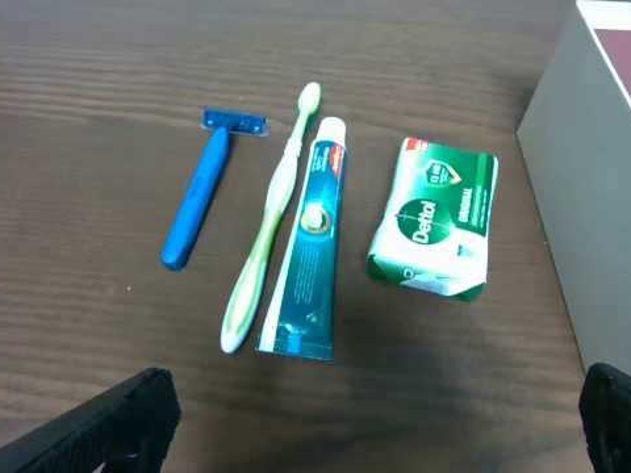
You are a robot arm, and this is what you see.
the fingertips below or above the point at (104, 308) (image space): below
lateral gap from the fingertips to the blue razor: left by 9.1 centimetres
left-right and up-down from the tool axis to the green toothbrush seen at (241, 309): left by 6.0 centimetres, down by 4.7 centimetres
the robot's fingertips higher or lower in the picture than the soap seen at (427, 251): lower
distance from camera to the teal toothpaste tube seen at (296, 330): 19.8 centimetres
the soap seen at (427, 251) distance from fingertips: 11.5 centimetres
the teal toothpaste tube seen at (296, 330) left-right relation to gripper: left
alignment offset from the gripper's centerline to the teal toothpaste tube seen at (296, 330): left by 3.3 centimetres, down by 5.3 centimetres
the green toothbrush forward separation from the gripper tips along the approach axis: 9.5 centimetres
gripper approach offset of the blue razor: 20.8 centimetres
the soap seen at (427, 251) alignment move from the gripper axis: right by 2.9 centimetres, down by 2.3 centimetres
